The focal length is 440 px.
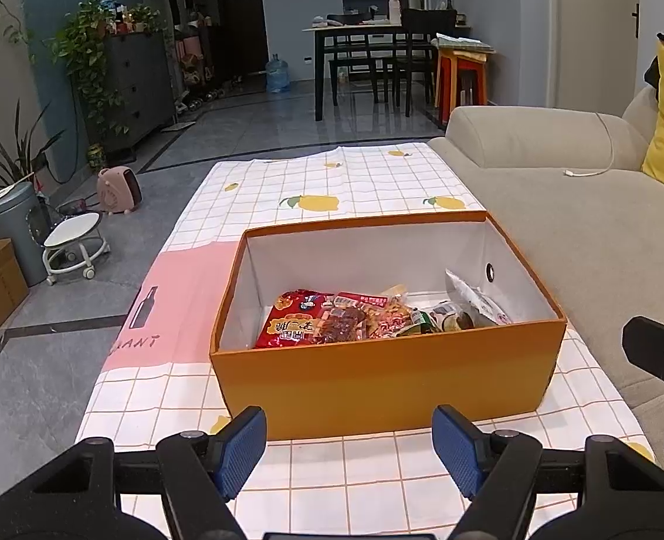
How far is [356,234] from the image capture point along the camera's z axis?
0.508m

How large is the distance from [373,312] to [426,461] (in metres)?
0.187

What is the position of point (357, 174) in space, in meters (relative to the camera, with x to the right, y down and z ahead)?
(0.055, -0.212, 0.957)

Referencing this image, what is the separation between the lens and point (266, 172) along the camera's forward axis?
1.022 m

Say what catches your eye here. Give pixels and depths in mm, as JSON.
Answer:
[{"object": "pink heater", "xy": [118, 191], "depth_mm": 1953}, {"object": "beige sofa", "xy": [610, 224], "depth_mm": 687}, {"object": "grey bin", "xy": [14, 229], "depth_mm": 1389}, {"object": "white stool", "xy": [73, 246], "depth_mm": 1546}, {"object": "white pouch", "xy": [475, 300], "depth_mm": 472}, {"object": "dining table", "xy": [319, 70], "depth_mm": 3180}]

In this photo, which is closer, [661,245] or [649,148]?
[661,245]

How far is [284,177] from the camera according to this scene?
38.38 inches

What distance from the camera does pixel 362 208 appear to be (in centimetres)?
79.7

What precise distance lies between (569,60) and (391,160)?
6.643 feet

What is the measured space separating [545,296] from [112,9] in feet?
11.552

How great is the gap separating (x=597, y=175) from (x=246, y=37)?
544.1cm

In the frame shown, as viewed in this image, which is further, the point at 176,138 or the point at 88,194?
the point at 176,138

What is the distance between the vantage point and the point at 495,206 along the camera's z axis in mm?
793

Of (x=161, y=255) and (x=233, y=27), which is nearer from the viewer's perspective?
(x=161, y=255)

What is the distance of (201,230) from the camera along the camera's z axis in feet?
2.586

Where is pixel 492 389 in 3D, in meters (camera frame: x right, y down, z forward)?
(0.141, 0.103, 0.357)

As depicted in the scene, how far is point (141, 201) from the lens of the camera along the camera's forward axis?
6.978 ft

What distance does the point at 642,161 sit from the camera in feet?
3.294
